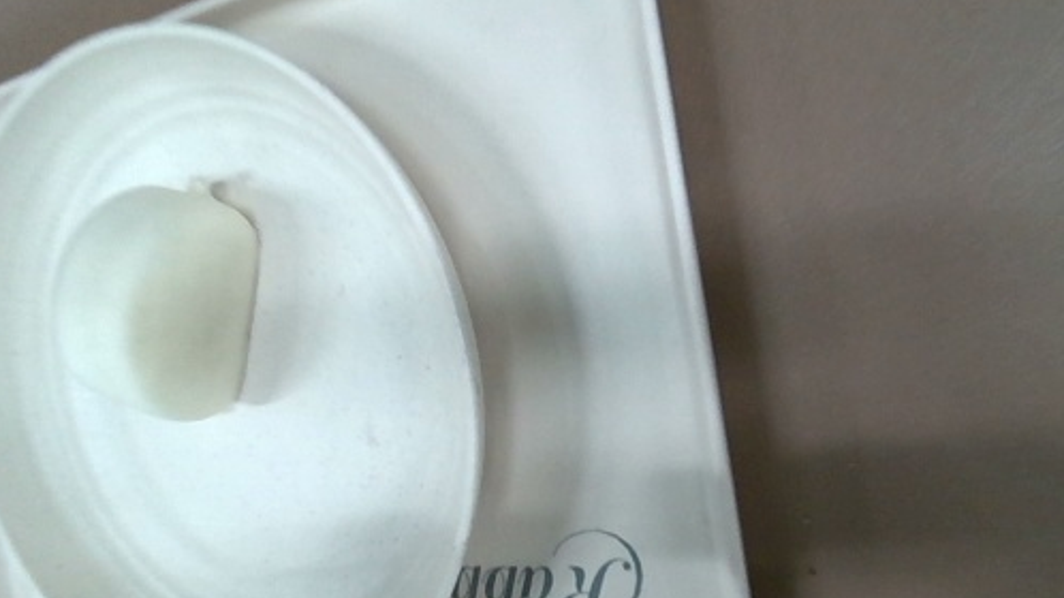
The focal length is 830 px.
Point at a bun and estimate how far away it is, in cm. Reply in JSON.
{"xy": [171, 304], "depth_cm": 21.3}
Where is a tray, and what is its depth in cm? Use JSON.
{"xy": [599, 167], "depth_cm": 19.9}
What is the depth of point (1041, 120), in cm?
16.3
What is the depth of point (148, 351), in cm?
21.1
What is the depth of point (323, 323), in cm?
23.7
